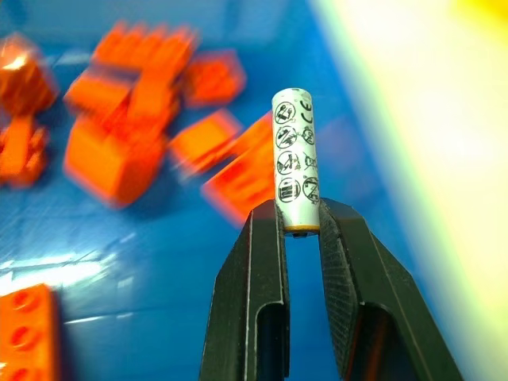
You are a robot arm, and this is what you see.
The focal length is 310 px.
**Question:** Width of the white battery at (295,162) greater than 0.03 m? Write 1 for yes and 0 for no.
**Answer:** 0

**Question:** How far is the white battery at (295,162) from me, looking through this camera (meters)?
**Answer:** Approximately 0.100 m.

